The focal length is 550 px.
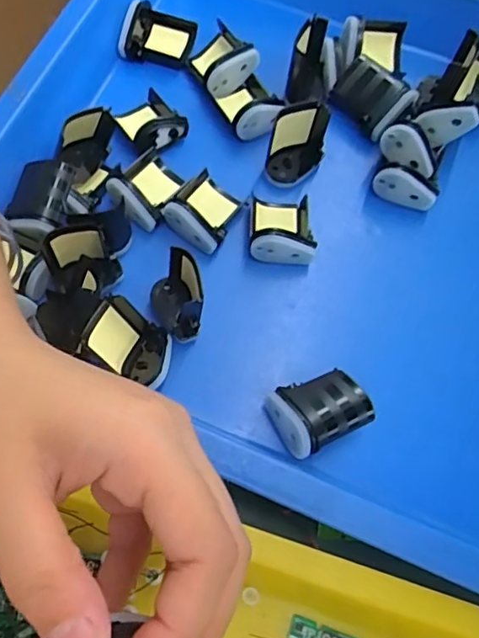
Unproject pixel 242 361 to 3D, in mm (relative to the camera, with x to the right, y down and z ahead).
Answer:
(1, 24, 296)

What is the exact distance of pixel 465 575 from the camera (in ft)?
0.745

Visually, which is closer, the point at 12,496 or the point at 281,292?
the point at 12,496

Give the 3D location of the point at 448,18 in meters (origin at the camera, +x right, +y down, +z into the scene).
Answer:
(0.126, -0.182, 0.375)

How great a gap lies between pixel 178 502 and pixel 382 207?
0.258 m

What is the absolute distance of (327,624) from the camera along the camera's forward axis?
9.65 inches

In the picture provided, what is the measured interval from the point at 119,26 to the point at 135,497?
13.11 inches

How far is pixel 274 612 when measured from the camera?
9.67 inches

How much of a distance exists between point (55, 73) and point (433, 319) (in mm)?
262

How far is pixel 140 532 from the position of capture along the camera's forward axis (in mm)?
173

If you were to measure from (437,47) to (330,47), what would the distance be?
0.244 feet

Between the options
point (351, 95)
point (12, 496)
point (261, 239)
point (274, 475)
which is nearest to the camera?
point (12, 496)

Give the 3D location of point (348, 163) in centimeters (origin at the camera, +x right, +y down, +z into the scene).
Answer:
(6.5, -9.3, 35.7)

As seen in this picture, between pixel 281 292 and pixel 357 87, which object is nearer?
pixel 281 292

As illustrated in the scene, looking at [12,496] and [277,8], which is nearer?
[12,496]

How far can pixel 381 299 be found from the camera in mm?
319

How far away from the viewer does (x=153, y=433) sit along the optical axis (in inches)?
5.51

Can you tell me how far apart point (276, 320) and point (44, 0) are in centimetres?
51.3

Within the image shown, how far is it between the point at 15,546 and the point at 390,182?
284 millimetres

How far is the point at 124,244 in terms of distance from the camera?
12.29 inches

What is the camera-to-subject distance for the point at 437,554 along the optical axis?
229mm

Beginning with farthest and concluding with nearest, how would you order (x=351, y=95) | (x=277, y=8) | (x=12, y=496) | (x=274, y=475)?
(x=277, y=8) → (x=351, y=95) → (x=274, y=475) → (x=12, y=496)

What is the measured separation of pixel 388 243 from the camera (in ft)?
1.095
